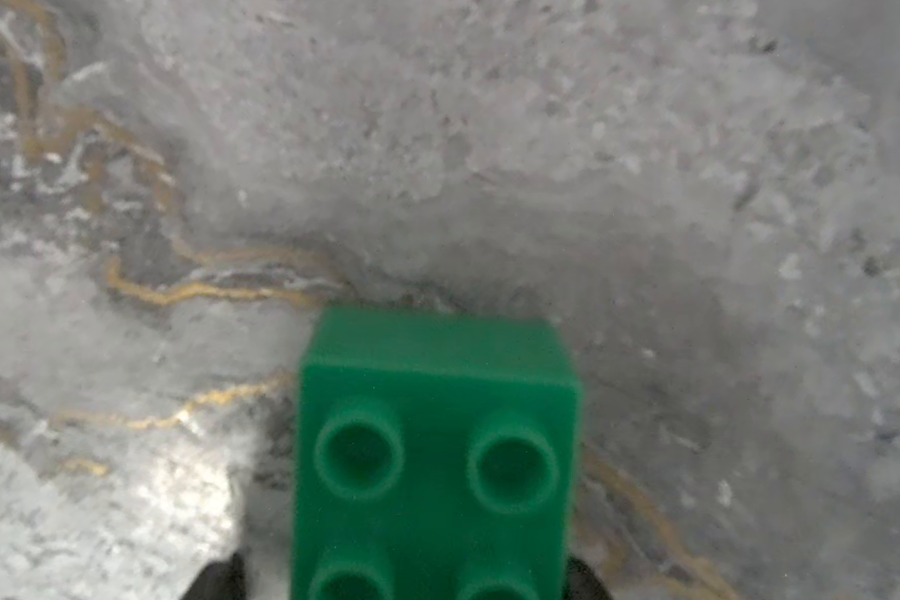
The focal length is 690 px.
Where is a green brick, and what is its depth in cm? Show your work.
Pixel: (440, 406)
Edges: (292, 571), (561, 588)
Apparent span = √((561 - 292)² + (588 - 571)²) = 270 px
True span ≈ 3.1 cm
Distance from the camera = focal length · true span / apparent span = 690 · 3.1 / 270 = 7.9 cm
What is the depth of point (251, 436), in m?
0.098
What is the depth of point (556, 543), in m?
0.078
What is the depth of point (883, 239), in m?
0.090
